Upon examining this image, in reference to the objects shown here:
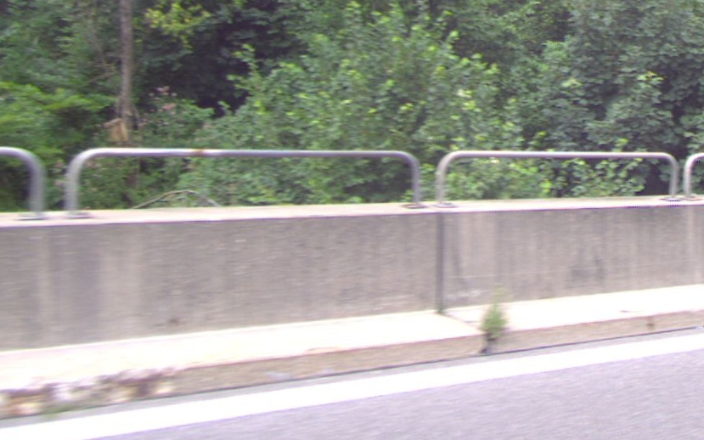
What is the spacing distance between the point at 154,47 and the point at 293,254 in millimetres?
11313

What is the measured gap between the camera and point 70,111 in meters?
15.9

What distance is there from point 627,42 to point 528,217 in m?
7.36

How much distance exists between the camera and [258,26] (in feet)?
58.0

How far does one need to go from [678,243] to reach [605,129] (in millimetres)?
5044

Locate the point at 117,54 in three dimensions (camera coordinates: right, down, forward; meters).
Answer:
(-4.24, -2.95, 16.03)

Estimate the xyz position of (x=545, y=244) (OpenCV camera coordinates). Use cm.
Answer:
(151, 19, 640)

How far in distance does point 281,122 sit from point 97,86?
5.55m

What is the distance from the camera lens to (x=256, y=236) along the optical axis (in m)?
5.64

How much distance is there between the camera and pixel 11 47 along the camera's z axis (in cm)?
1848

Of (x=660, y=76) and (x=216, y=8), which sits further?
(x=216, y=8)

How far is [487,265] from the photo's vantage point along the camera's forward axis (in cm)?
632

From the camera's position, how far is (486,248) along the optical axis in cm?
625

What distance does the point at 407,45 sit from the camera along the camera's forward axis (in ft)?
35.9

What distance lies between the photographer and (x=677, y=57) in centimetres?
1257

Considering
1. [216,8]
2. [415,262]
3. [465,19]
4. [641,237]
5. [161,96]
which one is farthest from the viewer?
[216,8]

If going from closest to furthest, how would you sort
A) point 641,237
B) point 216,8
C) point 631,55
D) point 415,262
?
point 415,262, point 641,237, point 631,55, point 216,8

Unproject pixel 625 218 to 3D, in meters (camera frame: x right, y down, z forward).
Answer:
(2.26, 0.00, 6.71)

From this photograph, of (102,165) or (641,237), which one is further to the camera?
(102,165)

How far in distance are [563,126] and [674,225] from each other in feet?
19.3

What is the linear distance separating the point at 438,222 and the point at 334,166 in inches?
175

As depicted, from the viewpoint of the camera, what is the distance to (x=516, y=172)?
1016cm

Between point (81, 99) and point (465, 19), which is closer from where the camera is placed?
point (465, 19)
